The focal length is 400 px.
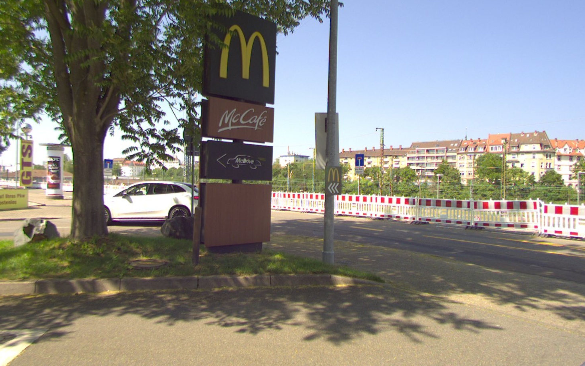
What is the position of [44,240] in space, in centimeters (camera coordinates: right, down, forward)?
(-474, 106, 726)

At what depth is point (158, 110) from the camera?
771 cm

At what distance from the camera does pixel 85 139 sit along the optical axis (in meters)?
6.42

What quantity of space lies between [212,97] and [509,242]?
375 inches

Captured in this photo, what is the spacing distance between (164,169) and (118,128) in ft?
4.15

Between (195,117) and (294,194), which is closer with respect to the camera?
(195,117)

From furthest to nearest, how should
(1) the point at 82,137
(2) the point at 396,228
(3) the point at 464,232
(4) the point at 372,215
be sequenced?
(4) the point at 372,215 → (2) the point at 396,228 → (3) the point at 464,232 → (1) the point at 82,137

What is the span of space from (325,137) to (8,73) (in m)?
7.58

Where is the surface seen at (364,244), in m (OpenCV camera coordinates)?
(1.83, 1.53, 10.41)

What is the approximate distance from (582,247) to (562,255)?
162 cm

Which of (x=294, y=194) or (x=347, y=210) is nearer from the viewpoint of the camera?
(x=347, y=210)

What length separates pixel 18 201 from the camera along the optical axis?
67.8ft

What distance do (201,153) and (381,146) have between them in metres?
58.6

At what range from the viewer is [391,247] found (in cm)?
1031

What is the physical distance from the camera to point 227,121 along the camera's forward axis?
7104 mm

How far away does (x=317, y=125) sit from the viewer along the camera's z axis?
23.9ft

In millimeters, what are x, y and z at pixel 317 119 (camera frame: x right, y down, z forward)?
(434, -1107, 7267)

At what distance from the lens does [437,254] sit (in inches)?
402

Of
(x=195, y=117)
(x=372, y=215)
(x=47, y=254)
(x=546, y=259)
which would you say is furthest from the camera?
(x=372, y=215)

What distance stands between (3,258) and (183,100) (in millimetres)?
3774

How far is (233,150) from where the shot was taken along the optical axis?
717cm

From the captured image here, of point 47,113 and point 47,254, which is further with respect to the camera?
point 47,113

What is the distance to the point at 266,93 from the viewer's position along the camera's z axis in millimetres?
7647
